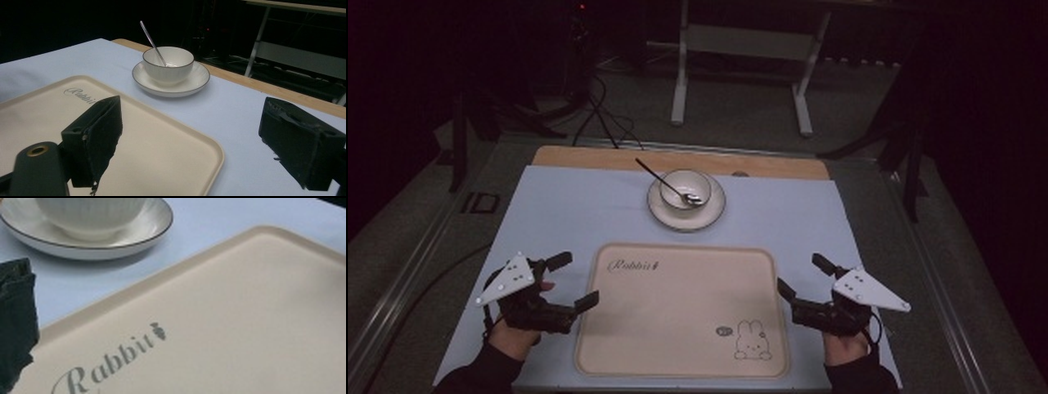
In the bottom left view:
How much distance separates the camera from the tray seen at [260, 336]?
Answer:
29.8 cm.
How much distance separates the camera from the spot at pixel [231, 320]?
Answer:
30.9 cm.
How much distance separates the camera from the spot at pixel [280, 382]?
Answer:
26.0 cm.
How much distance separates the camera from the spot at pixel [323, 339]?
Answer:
30.4 cm.
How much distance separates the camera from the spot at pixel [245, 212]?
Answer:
51.8 cm.
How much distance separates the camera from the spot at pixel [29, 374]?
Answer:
23.4 cm.
